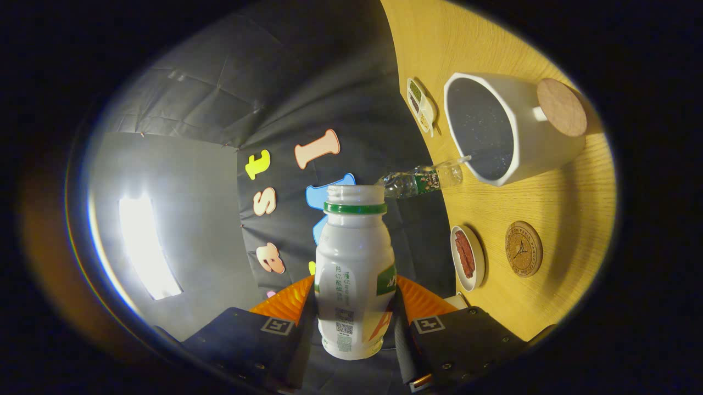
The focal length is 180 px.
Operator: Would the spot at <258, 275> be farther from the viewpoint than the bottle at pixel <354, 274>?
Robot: Yes
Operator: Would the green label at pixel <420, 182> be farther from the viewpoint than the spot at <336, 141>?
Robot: No
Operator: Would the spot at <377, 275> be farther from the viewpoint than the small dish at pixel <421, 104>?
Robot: No
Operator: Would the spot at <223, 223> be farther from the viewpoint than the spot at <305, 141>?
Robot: Yes
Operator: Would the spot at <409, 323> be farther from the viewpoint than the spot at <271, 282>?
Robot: No
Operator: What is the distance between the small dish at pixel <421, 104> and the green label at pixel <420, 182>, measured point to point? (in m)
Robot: Approximately 0.25 m
